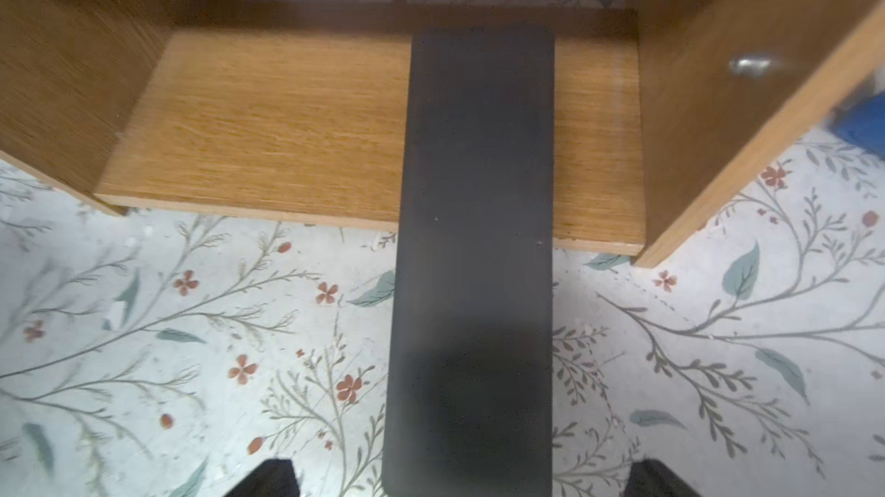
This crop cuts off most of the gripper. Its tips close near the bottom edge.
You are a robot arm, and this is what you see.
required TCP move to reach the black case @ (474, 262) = right: 5 millimeters, up: 19 millimeters and forward: 85 millimeters
